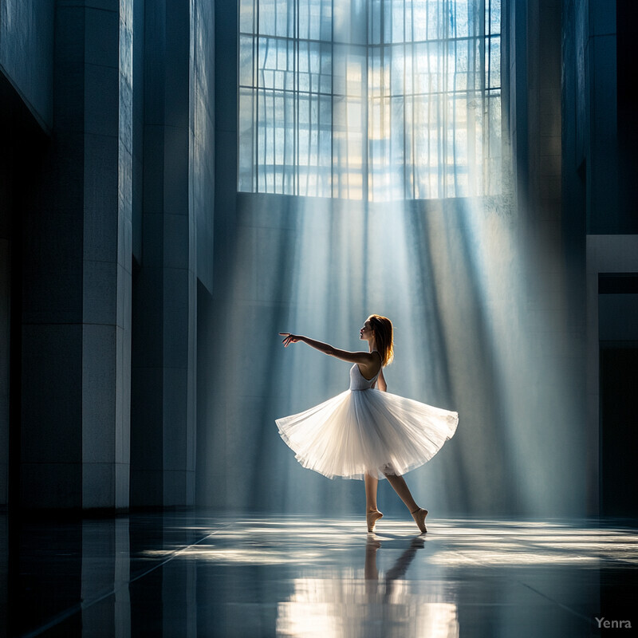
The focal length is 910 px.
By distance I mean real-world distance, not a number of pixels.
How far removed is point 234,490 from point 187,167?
1055cm

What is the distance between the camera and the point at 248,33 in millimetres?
25859

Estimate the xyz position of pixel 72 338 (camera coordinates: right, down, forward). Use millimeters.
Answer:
(-3155, 250, 11664)

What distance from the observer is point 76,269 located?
1174 cm

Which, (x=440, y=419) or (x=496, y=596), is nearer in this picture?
(x=496, y=596)

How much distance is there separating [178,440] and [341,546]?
1162 cm

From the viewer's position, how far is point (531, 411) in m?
22.8

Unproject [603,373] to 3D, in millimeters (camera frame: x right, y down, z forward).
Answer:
(7186, 1381, 23062)

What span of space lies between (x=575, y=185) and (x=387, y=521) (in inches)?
462

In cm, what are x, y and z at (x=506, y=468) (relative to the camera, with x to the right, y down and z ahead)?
(510, 407, 2486)

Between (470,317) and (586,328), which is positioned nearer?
(586,328)

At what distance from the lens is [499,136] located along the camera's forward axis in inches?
987

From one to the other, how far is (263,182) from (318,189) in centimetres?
166

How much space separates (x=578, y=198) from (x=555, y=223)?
104 centimetres

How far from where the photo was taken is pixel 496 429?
25.2 metres

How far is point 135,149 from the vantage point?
54.6 feet

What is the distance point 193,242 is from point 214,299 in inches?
264

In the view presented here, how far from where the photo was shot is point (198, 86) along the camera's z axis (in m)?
20.8

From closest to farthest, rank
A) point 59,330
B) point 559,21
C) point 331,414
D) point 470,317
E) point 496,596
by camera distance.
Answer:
point 496,596 < point 331,414 < point 59,330 < point 559,21 < point 470,317

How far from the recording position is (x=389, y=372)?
27125 mm

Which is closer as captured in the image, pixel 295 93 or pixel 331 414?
pixel 331 414

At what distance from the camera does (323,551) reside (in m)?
5.81

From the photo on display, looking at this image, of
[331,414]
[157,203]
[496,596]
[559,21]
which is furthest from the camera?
[559,21]
